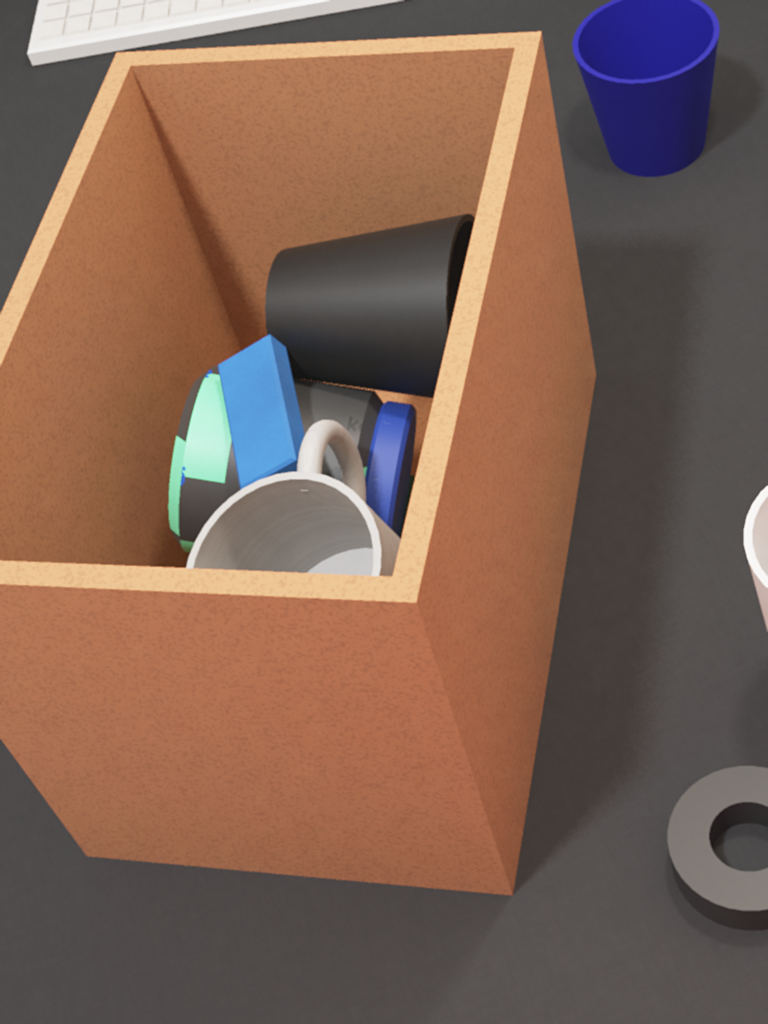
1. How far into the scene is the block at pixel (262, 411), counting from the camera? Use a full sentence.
The camera sees the block at pixel (262, 411) at a depth of 73.2 cm.
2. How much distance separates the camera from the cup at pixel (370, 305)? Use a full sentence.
The cup at pixel (370, 305) lies at roughly 73.7 cm from the camera.
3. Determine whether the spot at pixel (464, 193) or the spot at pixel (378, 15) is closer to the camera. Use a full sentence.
Of the spot at pixel (464, 193) and the spot at pixel (378, 15), the one in front from the camera's view is the spot at pixel (464, 193).
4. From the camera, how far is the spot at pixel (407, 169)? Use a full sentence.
In this image, the depth of the spot at pixel (407, 169) is roughly 80.4 cm.
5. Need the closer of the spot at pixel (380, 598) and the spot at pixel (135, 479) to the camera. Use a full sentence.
Looking at the spot at pixel (380, 598) and the spot at pixel (135, 479), what sits nearer the lens is the spot at pixel (380, 598).
